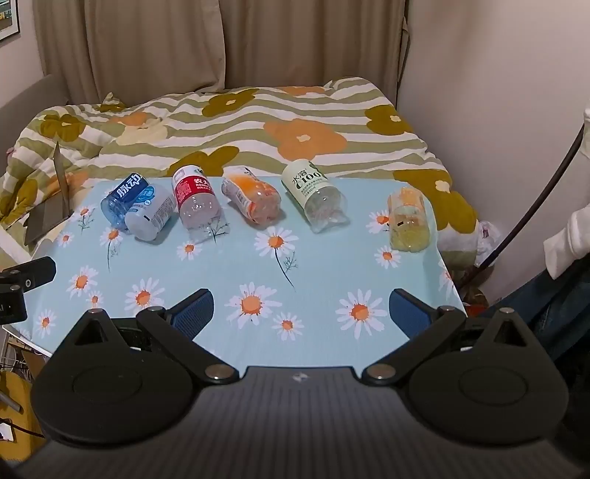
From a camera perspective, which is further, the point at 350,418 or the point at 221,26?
the point at 221,26

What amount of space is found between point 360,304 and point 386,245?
0.357 feet

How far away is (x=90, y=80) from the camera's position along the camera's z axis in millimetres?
1144

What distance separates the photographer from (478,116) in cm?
74.2

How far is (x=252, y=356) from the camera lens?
27.9 cm

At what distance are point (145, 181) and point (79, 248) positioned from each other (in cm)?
17.6

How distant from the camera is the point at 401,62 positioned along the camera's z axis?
1190 mm

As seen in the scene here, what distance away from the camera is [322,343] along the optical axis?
29.3cm

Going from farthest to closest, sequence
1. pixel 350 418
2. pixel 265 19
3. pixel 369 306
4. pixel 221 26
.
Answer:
pixel 265 19 → pixel 221 26 → pixel 369 306 → pixel 350 418

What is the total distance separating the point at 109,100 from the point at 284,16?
1.185 metres

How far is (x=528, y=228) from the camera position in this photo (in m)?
0.576

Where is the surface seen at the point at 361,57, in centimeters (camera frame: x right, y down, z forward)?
(35.2, -96.8, 131.3)

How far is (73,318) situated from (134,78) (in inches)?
60.09

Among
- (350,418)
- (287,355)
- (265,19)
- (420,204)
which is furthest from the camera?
(265,19)

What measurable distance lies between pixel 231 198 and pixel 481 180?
0.824m

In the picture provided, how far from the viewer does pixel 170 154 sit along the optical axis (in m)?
0.898

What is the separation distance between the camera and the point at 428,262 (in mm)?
345

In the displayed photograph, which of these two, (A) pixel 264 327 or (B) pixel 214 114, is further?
(B) pixel 214 114

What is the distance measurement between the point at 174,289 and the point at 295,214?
21.5cm

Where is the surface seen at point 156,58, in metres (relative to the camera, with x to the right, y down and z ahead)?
(-0.777, -0.930, 1.140)

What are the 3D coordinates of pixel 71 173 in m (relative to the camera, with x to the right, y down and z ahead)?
(-0.959, -0.231, 0.845)

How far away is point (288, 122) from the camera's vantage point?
3.228 ft

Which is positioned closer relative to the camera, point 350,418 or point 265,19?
point 350,418
